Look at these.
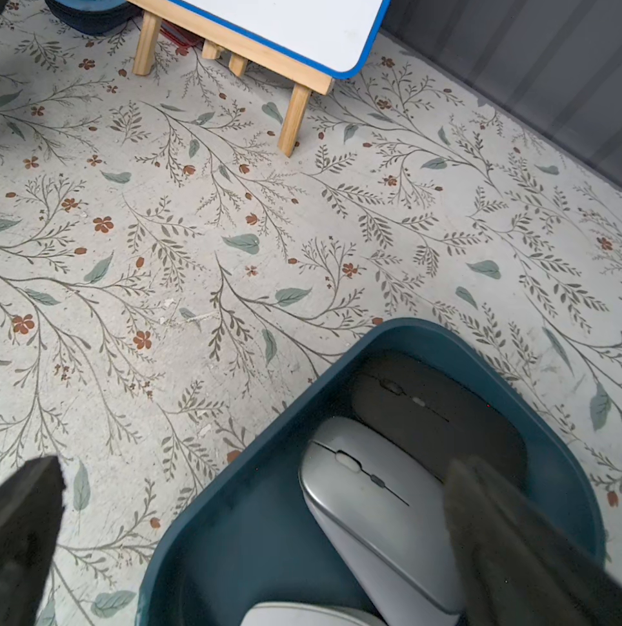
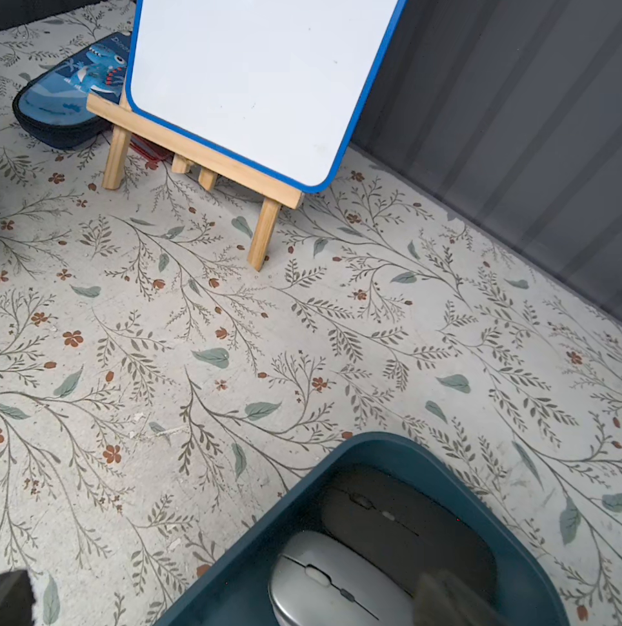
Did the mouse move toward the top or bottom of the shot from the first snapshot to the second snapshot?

Bottom

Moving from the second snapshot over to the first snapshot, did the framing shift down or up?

Down

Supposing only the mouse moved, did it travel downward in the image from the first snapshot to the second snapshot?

Yes

